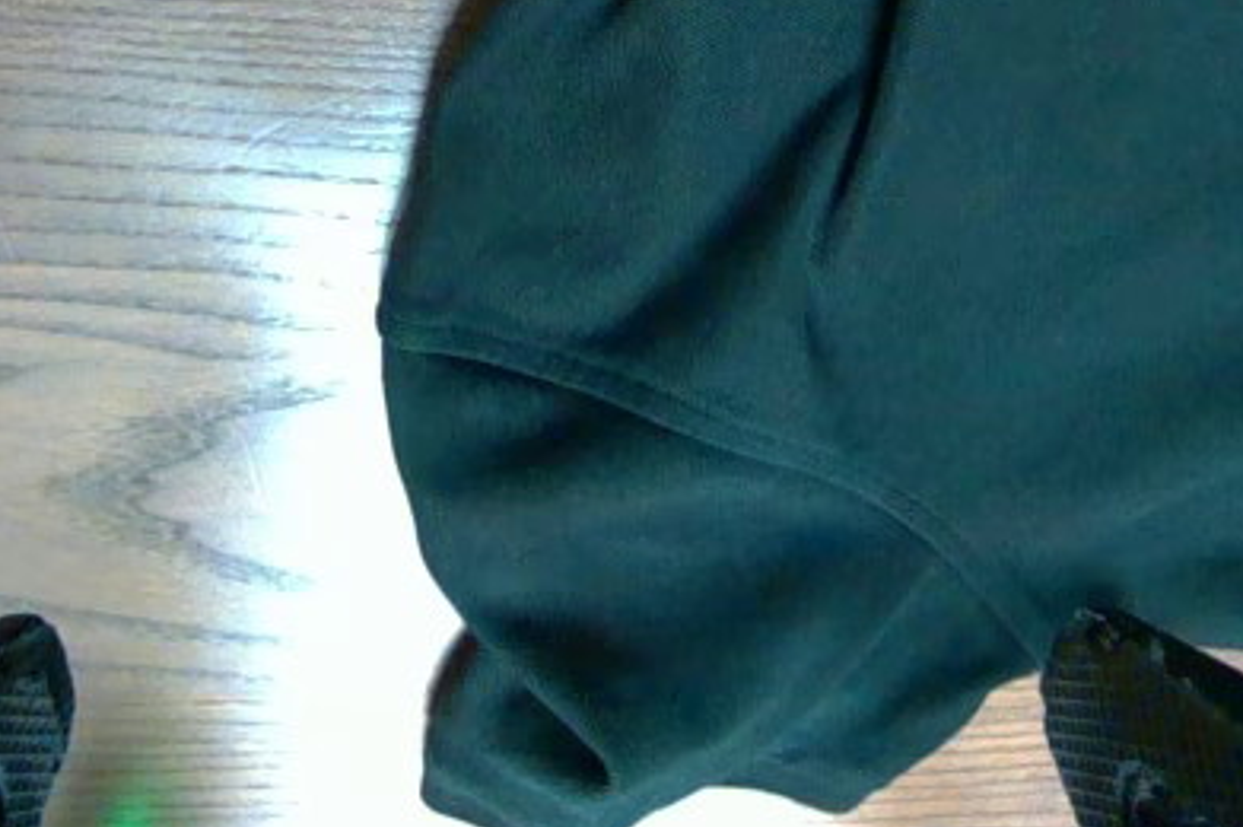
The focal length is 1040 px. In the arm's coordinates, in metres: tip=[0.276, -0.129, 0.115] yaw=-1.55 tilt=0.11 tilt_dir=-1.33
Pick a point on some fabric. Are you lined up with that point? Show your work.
Fabric: pixel (980, 278)
Spot straight below the gripper: (493, 211)
Offset right in the picture: about 0.106 m
Offset up in the picture: about -0.019 m
Picture right, in the arm's axes = (cos(yaw), sin(yaw)) = (cos(-1.55), sin(-1.55)) = (0.021, -1.000)
Picture up, in the arm's axes = (-sin(yaw), cos(yaw)) = (1.000, 0.021)
Move = offset right * picture right + offset up * picture up = 0.106 * (0.021, -1.000) + (-0.019) * (1.000, 0.021) = (-0.017, -0.106) m
Target = tip + move = (0.276, -0.129) + (-0.017, -0.106) = (0.259, -0.235) m
Length of the move = sqrt((-0.017)^2 + (-0.106)^2) = 0.107 m
Lined up (within 0.02 m)? 0.107 >= 0.02, so no
